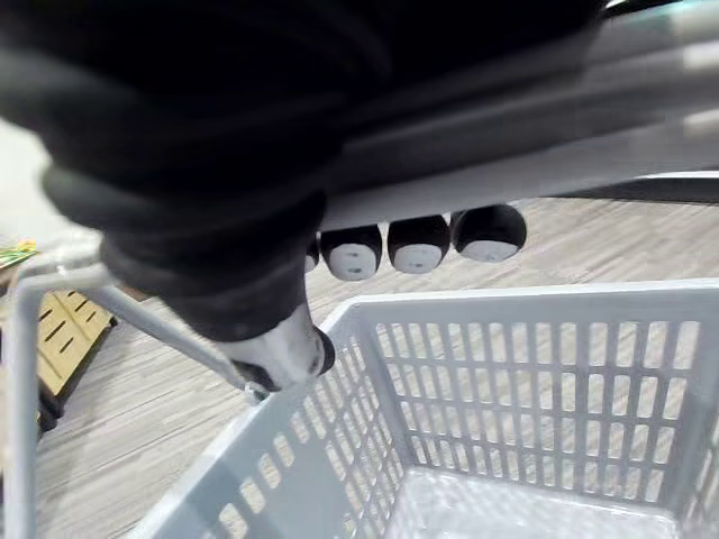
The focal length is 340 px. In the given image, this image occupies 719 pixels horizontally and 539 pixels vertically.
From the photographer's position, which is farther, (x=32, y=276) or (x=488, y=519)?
(x=488, y=519)

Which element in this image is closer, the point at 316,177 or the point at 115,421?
the point at 316,177

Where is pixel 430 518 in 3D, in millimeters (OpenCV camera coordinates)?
(71, 209, 299)

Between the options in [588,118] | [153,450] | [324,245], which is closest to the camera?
[588,118]

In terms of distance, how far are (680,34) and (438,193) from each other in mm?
46

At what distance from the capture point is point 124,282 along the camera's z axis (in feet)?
0.207

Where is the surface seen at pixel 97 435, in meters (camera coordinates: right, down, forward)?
(-0.837, 0.504, 1.111)

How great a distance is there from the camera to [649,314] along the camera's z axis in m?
0.198

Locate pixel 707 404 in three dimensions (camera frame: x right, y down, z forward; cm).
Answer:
(22.1, 7.6, 20.5)

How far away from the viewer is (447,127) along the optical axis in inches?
2.61

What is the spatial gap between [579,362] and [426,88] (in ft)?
0.777

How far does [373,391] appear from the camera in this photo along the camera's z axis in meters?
0.320

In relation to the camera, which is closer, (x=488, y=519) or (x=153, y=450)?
(x=488, y=519)

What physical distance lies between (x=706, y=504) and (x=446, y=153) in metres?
0.318

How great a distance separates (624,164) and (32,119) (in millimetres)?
97

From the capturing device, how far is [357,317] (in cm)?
28.7

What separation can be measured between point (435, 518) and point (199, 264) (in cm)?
33.5

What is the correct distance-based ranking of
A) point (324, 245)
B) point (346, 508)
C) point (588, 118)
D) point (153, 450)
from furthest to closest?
point (153, 450)
point (346, 508)
point (324, 245)
point (588, 118)

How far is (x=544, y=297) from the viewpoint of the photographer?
8.49 inches

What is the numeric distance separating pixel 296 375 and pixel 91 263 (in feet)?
0.237

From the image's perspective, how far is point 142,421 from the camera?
3.608 feet

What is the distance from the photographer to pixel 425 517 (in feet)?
0.988

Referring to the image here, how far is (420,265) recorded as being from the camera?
10.7 centimetres
